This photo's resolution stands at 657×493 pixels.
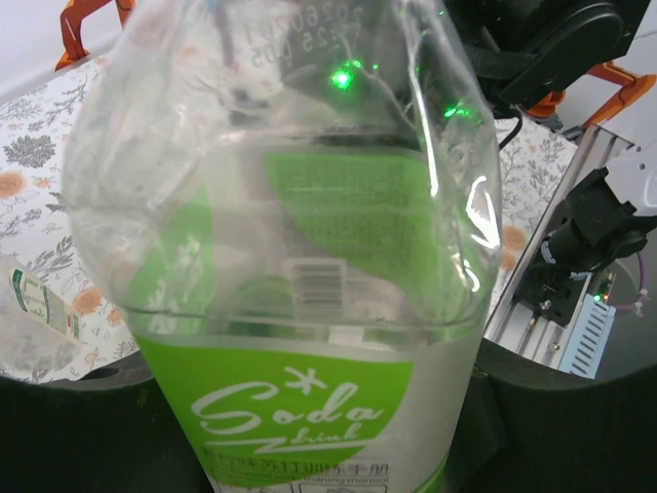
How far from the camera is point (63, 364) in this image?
1.313 feet

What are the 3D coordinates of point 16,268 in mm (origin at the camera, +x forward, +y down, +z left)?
(326, 17, 252)

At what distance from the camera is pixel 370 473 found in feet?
0.238

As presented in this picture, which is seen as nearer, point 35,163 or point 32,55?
point 35,163

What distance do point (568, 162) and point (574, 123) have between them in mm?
129

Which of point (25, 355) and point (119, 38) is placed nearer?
point (25, 355)

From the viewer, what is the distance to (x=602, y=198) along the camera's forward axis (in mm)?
419

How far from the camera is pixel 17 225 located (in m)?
0.471

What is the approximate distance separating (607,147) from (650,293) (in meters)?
0.271

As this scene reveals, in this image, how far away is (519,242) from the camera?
21.52 inches

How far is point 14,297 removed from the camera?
12.17 inches

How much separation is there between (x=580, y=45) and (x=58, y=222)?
1.751 ft

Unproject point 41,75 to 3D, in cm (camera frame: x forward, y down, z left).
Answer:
(61.4, -26.5, 43.6)

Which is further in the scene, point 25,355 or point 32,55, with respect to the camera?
point 32,55

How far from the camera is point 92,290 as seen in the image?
443mm

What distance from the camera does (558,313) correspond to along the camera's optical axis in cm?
49.0

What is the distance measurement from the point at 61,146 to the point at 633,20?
613mm

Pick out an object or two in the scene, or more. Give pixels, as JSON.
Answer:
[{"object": "clear green-labelled plastic bottle", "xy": [298, 308]}]
